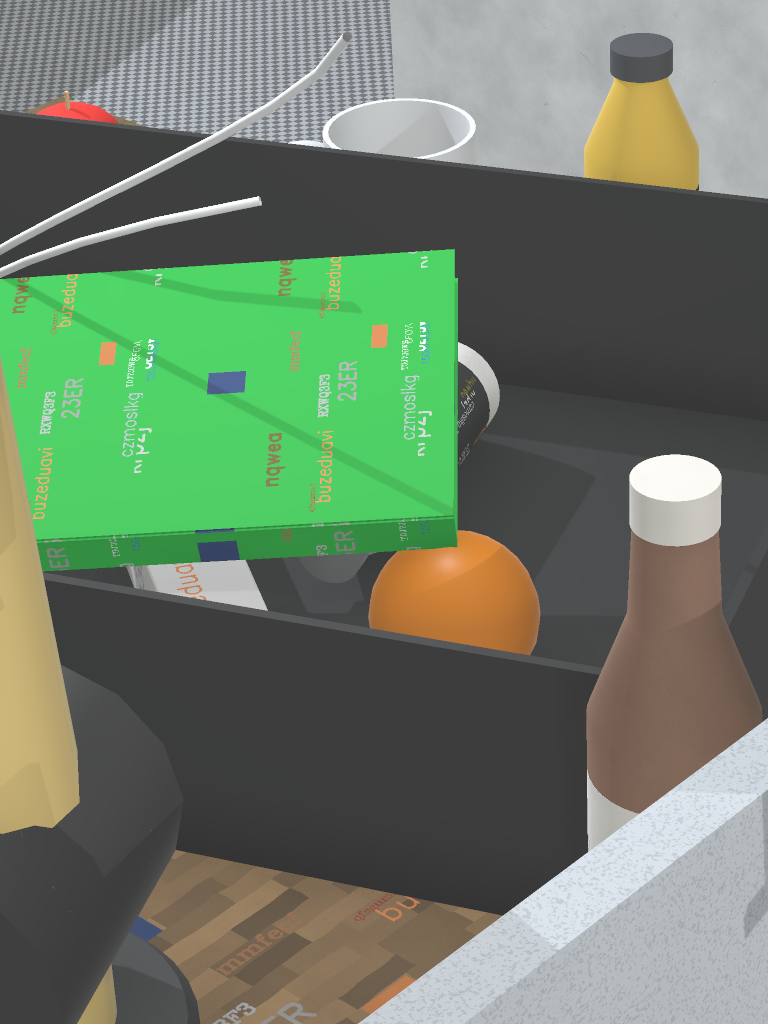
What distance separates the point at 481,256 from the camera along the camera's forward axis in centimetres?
147.8

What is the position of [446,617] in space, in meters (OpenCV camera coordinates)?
(0.026, 0.043, 1.232)

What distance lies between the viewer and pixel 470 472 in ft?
4.717

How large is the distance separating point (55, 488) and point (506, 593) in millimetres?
196

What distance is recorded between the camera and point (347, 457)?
126.3 cm

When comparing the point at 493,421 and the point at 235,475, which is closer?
the point at 235,475

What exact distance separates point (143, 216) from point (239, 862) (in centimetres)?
45.6

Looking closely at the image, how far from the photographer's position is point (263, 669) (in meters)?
1.137

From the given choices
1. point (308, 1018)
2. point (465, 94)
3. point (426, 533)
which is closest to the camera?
point (308, 1018)

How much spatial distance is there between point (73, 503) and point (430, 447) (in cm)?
15.2

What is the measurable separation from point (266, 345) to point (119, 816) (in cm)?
35.5

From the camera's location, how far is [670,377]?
147.4 cm

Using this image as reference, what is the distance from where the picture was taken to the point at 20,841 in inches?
38.24

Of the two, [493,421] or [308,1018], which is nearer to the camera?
[308,1018]

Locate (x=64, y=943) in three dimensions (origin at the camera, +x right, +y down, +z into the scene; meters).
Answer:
(-0.103, 0.139, 0.969)

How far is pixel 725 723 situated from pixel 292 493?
30.0cm

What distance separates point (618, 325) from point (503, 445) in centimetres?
8.2

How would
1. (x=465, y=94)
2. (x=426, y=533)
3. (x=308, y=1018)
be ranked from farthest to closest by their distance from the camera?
(x=465, y=94) → (x=426, y=533) → (x=308, y=1018)

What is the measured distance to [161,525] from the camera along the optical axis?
1246 mm

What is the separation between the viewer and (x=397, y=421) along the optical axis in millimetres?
1275

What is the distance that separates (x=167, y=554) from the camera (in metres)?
1.251

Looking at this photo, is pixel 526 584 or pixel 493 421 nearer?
pixel 526 584

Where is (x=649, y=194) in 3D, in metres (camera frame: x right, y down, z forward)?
(0.126, -0.151, 1.427)
